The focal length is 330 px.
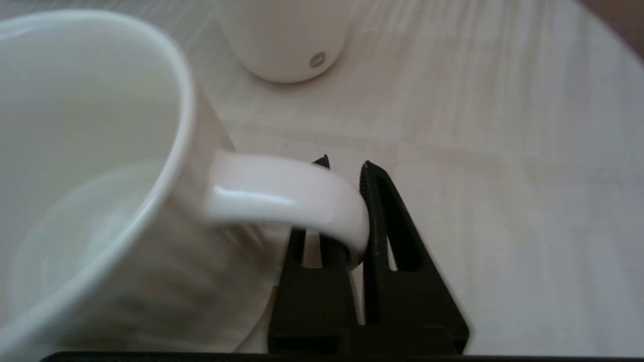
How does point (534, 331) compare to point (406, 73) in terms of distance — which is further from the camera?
point (406, 73)

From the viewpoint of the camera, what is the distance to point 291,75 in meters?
0.179

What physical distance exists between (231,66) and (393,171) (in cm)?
12.0

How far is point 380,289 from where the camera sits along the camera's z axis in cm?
7.5

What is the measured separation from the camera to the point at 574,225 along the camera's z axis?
0.142m

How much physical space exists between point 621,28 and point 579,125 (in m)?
0.083

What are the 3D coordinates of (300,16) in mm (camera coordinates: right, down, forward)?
(-11, -78, 152)

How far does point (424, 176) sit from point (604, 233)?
7.9 cm

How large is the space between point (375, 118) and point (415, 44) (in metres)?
0.062

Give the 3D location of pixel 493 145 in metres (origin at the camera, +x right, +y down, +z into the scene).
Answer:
(0.086, -0.019, 0.164)

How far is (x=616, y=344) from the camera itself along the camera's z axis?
0.397 feet

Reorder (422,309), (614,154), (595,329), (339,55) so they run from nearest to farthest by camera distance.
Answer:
(422,309) < (595,329) < (614,154) < (339,55)

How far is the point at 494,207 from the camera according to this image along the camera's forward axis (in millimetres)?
149

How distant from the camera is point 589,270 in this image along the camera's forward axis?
134 millimetres

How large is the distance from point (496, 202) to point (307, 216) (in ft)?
0.370

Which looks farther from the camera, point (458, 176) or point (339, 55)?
point (339, 55)

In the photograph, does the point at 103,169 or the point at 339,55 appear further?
the point at 339,55

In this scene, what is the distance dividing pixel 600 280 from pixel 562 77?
0.113 m

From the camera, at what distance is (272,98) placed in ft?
0.613

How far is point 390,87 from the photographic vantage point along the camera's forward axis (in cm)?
18.6

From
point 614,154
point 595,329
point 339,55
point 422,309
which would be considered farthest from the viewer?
point 339,55

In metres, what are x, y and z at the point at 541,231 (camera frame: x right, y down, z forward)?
(0.097, 0.022, 0.143)

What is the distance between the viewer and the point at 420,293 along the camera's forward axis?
75 mm
